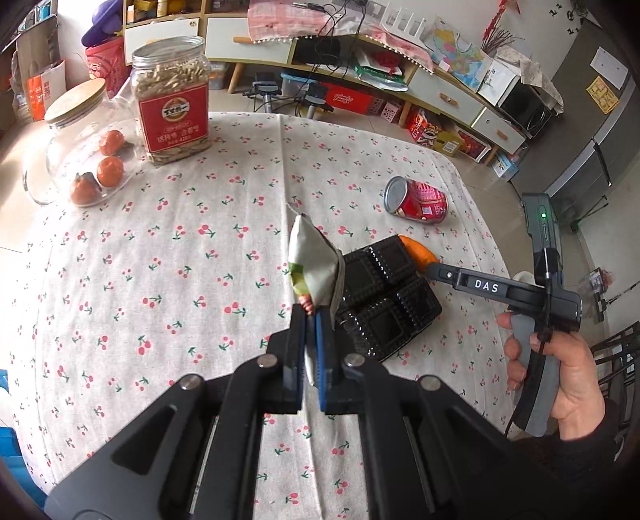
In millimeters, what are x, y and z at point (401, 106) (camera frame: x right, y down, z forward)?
(477, -752, 1053)

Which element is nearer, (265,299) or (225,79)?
(265,299)

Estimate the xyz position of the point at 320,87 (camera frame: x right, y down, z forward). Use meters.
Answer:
(0.047, -0.699, 0.880)

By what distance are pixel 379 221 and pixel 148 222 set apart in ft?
0.899

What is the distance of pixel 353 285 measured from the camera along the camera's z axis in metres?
0.212

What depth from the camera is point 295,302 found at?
218 millimetres

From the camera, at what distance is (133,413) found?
0.132 meters

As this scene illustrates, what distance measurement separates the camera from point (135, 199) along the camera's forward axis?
0.745ft

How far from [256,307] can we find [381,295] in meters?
0.115

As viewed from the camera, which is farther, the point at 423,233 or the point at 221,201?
the point at 423,233

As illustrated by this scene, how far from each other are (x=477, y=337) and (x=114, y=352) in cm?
40.7

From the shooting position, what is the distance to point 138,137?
26.4cm

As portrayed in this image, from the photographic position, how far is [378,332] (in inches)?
7.71

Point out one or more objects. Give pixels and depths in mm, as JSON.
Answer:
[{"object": "seed jar", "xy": [172, 99], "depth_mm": 195}, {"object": "cherry-print tablecloth", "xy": [181, 247], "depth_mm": 218}, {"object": "tray", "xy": [384, 296], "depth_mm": 224}, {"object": "crumpled snack wrapper", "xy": [316, 260], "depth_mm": 122}]

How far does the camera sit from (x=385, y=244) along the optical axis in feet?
0.804

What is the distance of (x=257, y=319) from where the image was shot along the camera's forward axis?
0.205m

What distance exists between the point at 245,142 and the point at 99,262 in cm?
24.1
